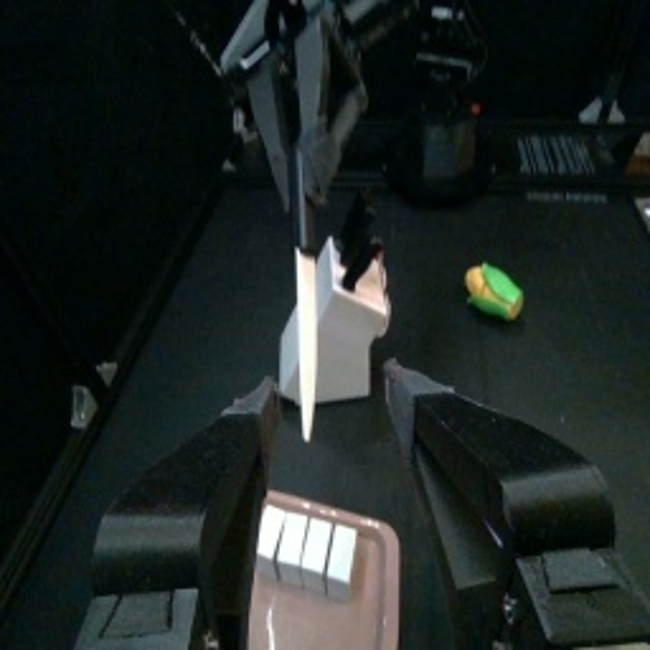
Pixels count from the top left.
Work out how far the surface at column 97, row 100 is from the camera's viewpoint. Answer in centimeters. 45.8
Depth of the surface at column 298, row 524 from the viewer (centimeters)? 36.1
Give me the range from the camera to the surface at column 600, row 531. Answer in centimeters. 7.2
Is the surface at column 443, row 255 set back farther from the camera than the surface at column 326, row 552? yes
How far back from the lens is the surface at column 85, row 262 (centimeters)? 45.5
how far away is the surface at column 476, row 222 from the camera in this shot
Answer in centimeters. 61.3
